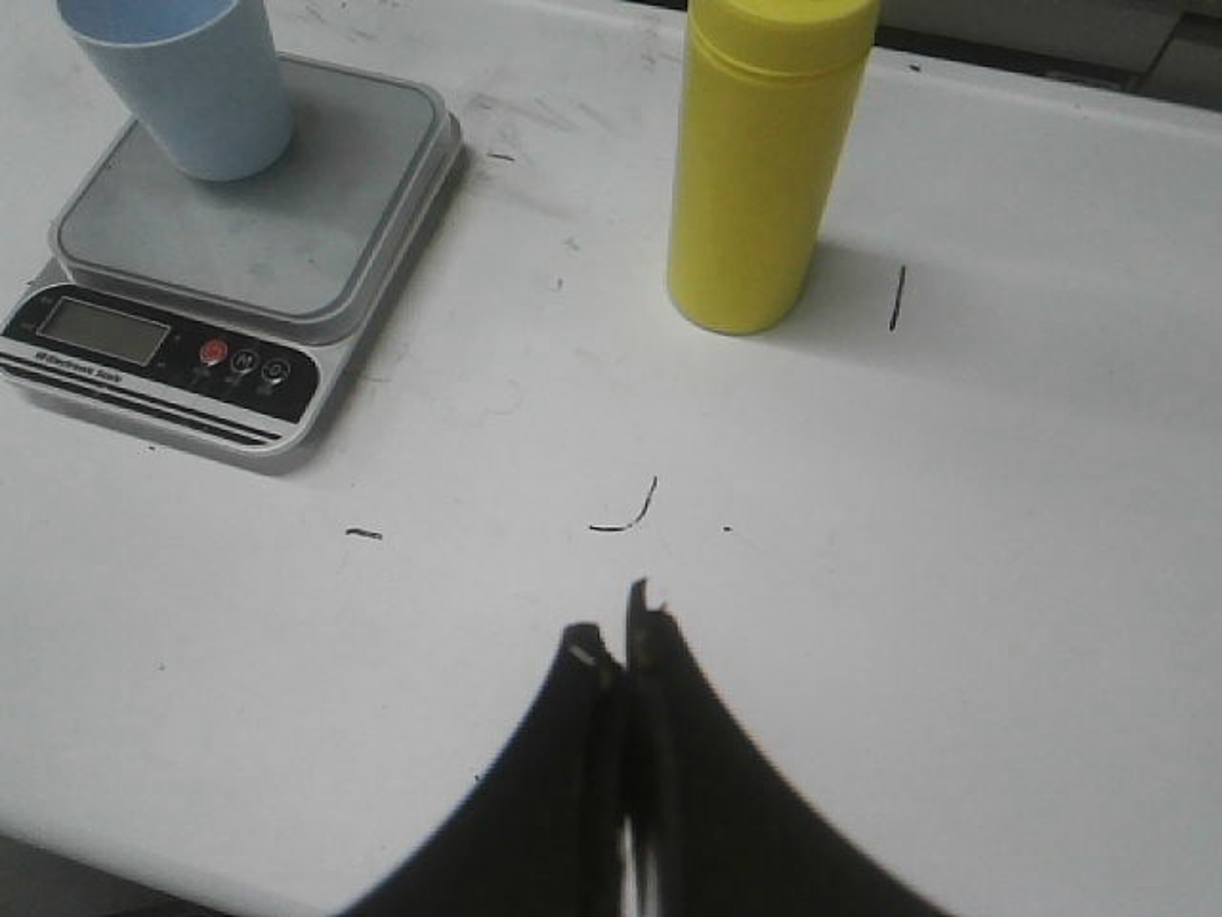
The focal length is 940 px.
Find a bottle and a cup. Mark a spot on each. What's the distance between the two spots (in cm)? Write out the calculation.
Bottle: pixel (774, 67), depth: about 29.5 cm
Cup: pixel (193, 65), depth: about 35.5 cm
Gap in the image plane: about 20.8 cm
Depth gap = 35.5 - 29.5 = 6.0 cm
Distance = sqrt(gap in the image plane^2 + depth gap^2) = sqrt(20.8^2 + 6.0^2) = 21.6 cm
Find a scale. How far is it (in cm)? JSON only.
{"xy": [197, 316], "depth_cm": 40.8}
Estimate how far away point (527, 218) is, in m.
0.461
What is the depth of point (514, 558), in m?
0.377
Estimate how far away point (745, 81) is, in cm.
29.9
